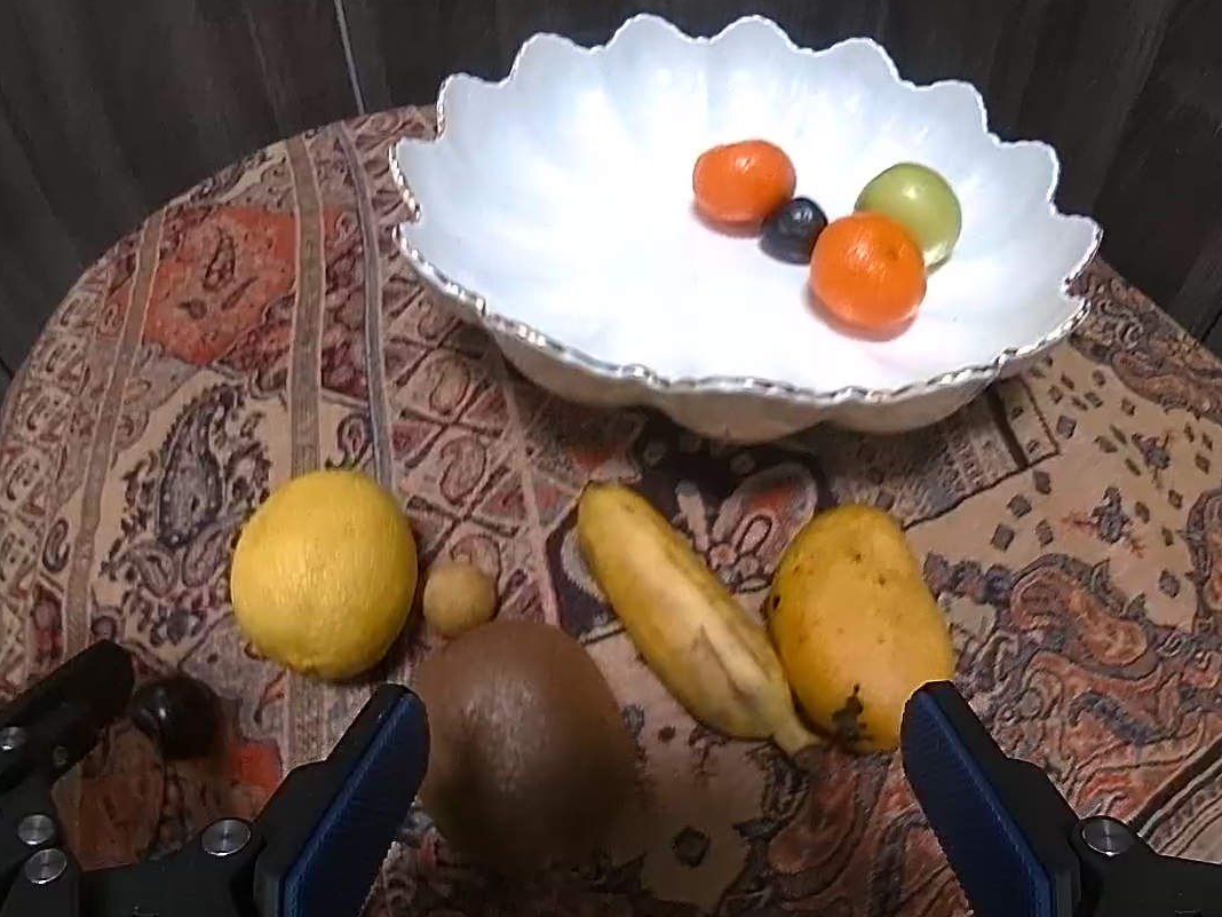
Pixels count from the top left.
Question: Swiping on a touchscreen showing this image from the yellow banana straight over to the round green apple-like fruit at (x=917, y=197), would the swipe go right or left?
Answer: right

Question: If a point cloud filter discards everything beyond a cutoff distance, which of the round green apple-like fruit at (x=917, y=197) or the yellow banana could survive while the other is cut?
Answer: the yellow banana

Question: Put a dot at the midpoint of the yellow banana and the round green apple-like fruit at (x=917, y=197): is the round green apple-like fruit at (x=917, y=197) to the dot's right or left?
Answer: right

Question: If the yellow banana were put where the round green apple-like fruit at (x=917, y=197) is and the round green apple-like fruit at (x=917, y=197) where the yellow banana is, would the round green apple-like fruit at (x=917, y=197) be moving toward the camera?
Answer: yes

